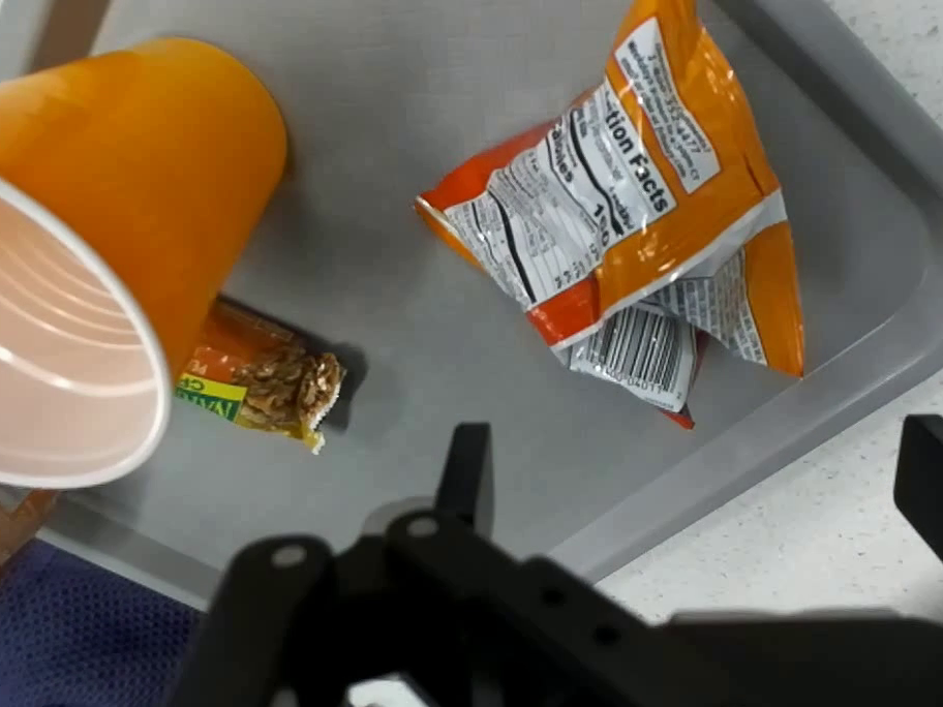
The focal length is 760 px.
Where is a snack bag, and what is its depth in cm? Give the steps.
Position in the image: (254, 378)
Edges: (245, 426), (287, 328)
Apparent size = sqrt((287 - 245)**2 + (426 - 328)**2) = 107 px
True size ~ 4.1 cm
Depth = focal length * true size / apparent size = 760 * 4.1 / 107 = 29.1 cm
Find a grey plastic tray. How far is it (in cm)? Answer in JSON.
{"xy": [406, 81], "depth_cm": 23.5}
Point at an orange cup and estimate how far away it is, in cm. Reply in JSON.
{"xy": [80, 179], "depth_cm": 14.7}
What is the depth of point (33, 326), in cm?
20.1
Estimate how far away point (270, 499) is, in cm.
36.6
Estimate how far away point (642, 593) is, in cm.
39.1
